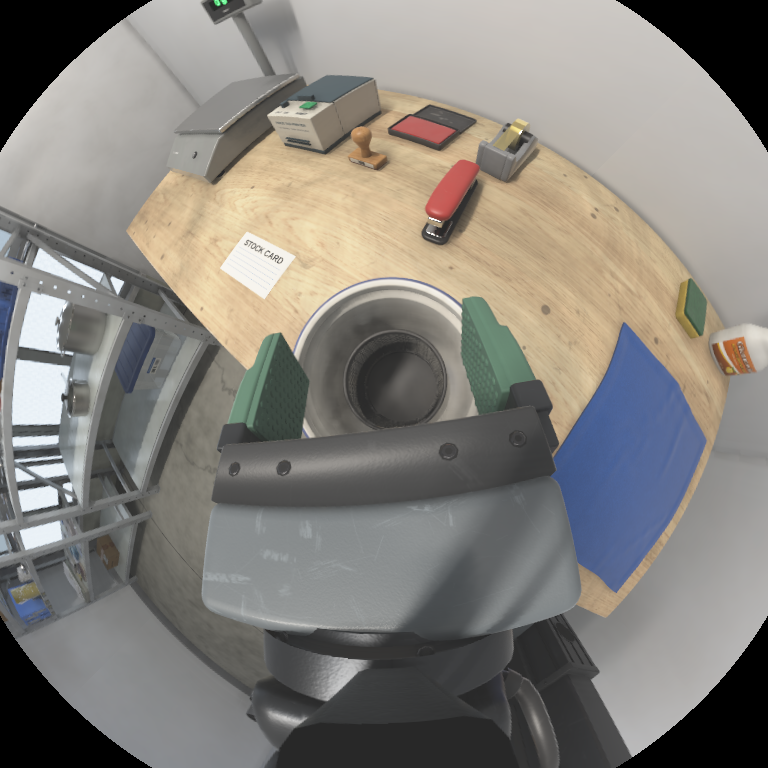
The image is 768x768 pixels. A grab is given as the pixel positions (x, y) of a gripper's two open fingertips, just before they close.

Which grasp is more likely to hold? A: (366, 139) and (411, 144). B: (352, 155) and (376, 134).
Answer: B

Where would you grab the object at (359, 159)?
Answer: [[346, 143], [380, 145]]

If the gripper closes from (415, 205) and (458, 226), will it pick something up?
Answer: No

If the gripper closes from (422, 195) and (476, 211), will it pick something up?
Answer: Yes

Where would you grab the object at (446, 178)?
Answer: [[430, 187], [476, 206]]

